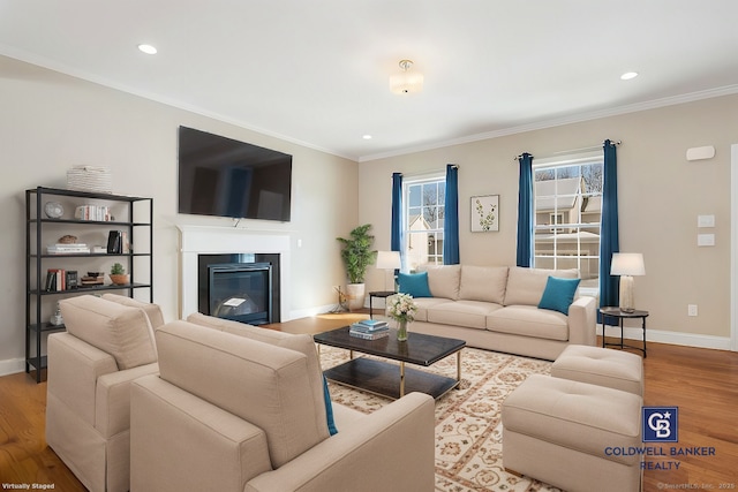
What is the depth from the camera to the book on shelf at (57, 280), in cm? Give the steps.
Opposite edges: (55, 268), (55, 291)
True size across the line of sight ~ 21.3 cm
Apparent size = 291 - 268 = 23 px
Focal length ~ 380 px
Distance from the camera = focal length * true size / apparent size = 380 * 21.3 / 23 = 351.9 cm
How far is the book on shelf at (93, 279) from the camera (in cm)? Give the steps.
Opposite edges: (79, 279), (104, 279)
True size across the line of sight ~ 24.0 cm
Apparent size = 104 - 79 = 25 px
Distance from the camera = focal length * true size / apparent size = 380 * 24.0 / 25 = 364.8 cm
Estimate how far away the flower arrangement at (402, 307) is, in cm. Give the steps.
Opposite edges: (386, 308), (418, 308)
True size across the line of sight ~ 25.6 cm
Apparent size = 418 - 386 = 32 px
Distance from the camera = focal length * true size / apparent size = 380 * 25.6 / 32 = 304.0 cm
